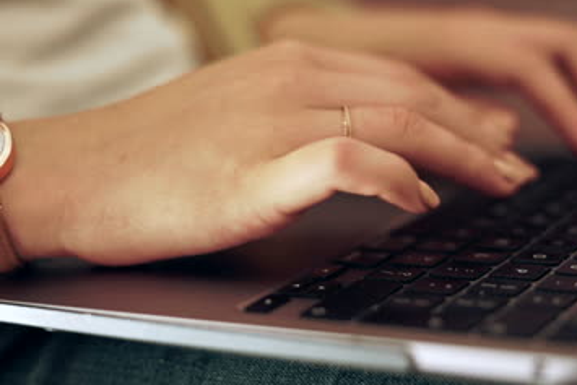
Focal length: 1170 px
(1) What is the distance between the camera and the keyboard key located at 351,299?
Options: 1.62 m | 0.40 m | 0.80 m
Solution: 0.40 m
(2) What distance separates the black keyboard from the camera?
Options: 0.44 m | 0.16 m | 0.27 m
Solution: 0.44 m
